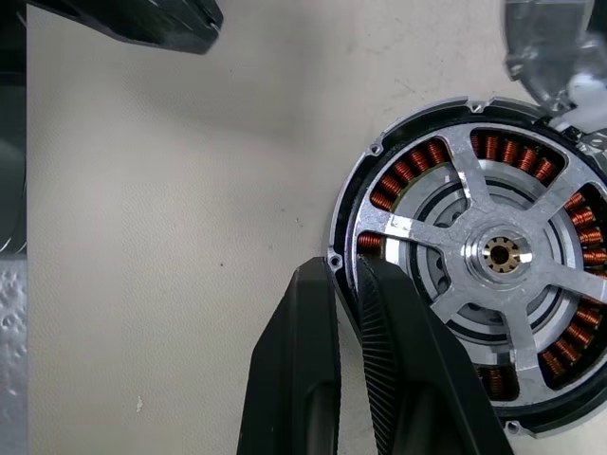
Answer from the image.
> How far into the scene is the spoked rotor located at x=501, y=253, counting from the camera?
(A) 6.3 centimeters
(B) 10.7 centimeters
B
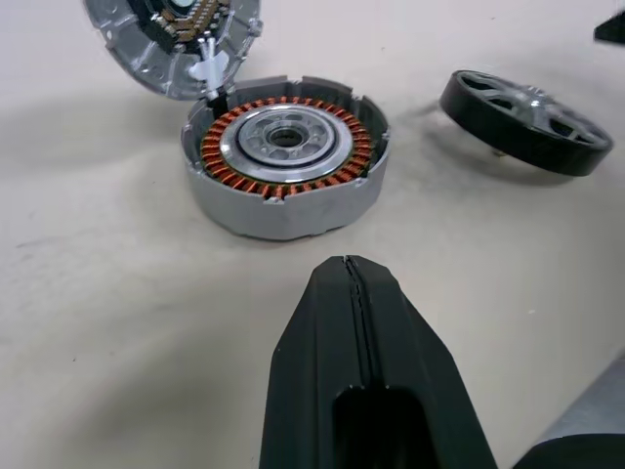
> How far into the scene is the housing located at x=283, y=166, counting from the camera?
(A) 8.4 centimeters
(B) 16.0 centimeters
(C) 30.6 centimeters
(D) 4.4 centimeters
B
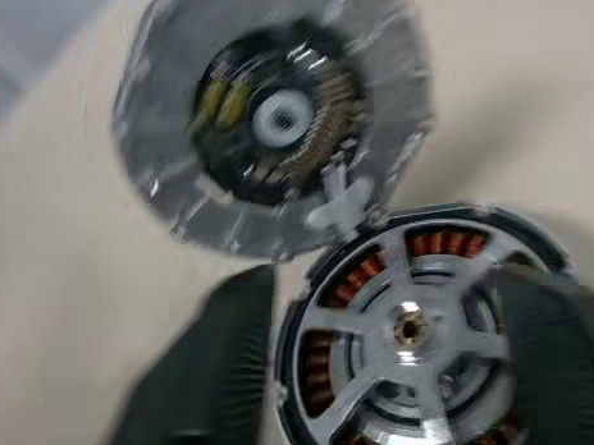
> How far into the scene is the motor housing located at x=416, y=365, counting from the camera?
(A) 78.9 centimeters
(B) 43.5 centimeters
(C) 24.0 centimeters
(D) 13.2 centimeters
D
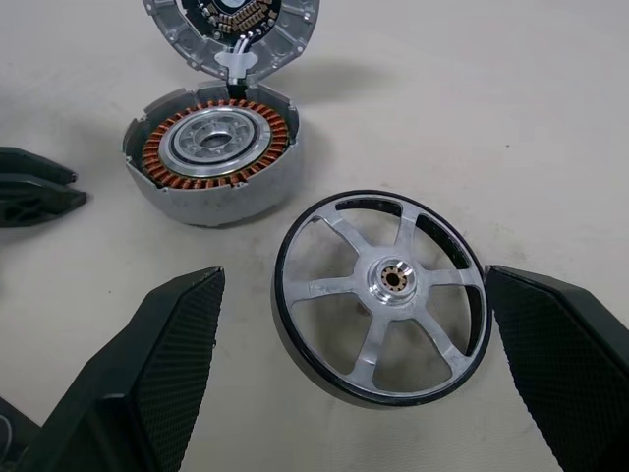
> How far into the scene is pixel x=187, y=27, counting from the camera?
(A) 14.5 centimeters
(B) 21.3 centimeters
B
